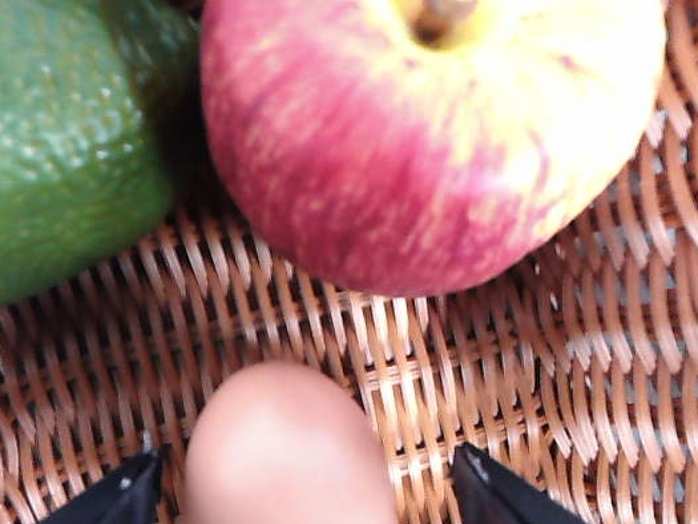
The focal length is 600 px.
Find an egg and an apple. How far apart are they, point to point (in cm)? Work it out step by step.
Egg: at (290, 498), depth ≈ 11.1 cm
Apple: at (430, 133), depth ≈ 7.6 cm
Gap across the image ≈ 5.9 cm
Depth gap = 11.1 - 7.6 = 3.5 cm
Straight-line distance = sqrt(gap across the image^2 + depth gap^2) = sqrt(5.9^2 + 3.5^2) = 6.9 cm
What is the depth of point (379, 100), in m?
0.076
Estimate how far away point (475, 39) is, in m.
0.077
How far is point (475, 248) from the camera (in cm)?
8.8
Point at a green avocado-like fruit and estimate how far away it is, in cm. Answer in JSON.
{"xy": [5, 146], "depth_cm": 9.4}
